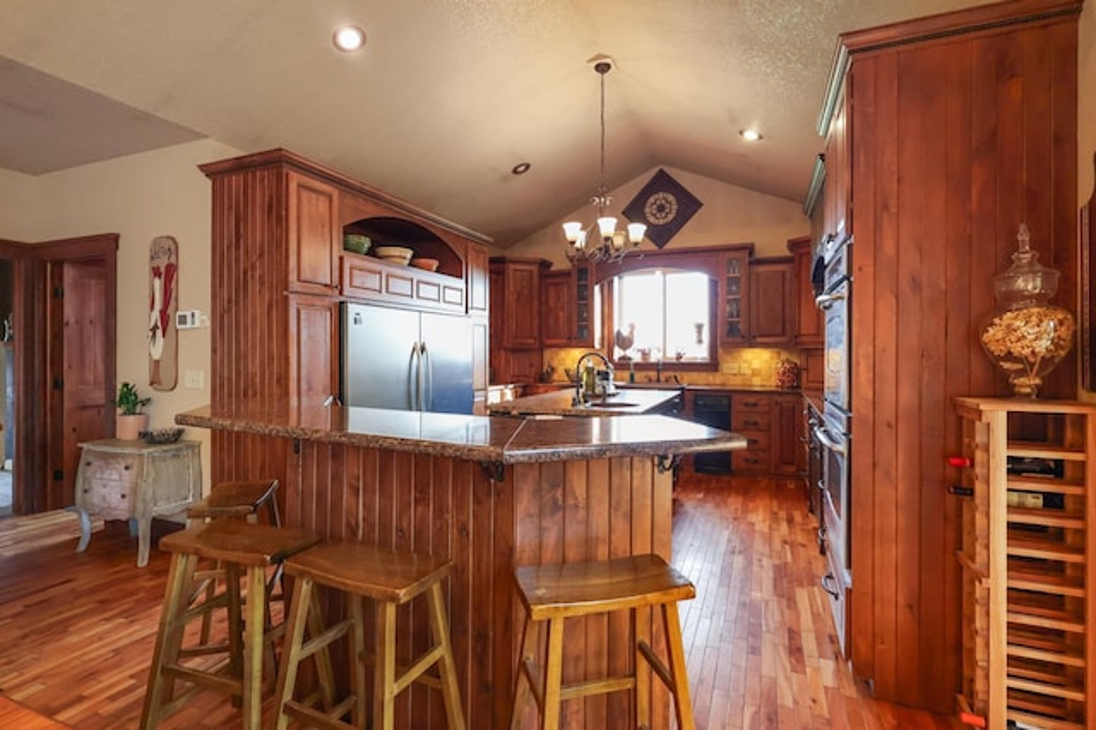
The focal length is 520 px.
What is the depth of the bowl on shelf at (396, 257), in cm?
396.3
